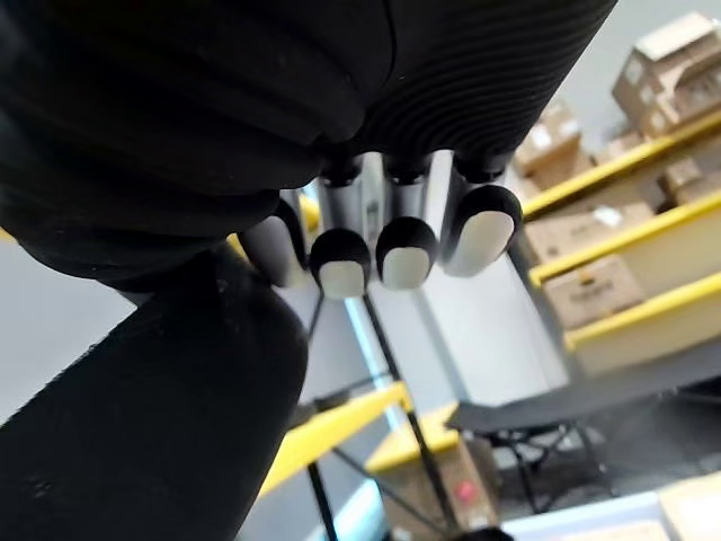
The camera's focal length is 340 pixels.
**Question:** Check if the surface at 152,165 is closer to camera than the surface at 389,282.
**Answer:** Yes

